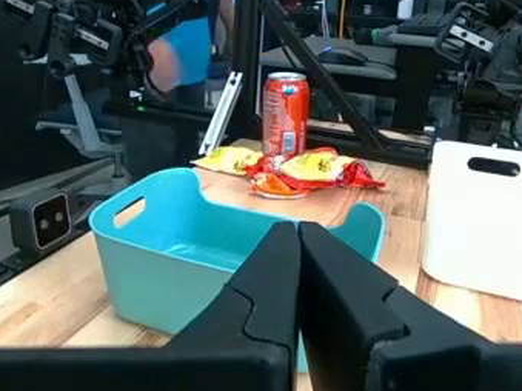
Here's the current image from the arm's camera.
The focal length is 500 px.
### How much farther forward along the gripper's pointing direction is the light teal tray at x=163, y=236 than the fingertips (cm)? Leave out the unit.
30.7

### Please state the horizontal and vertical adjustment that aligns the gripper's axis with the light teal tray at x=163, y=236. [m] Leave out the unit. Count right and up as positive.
(-0.094, -0.173)

